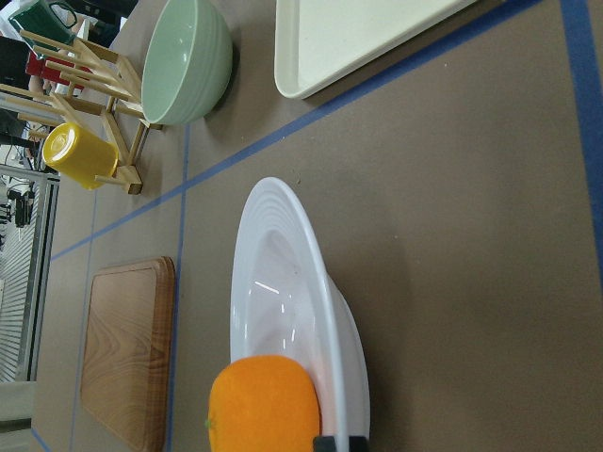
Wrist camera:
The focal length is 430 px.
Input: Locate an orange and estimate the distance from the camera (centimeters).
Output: <264, 406>, 20.5 centimeters
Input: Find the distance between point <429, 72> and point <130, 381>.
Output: 45.7 centimeters
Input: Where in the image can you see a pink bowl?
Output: can't see any pink bowl
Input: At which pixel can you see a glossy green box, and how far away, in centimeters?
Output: not found
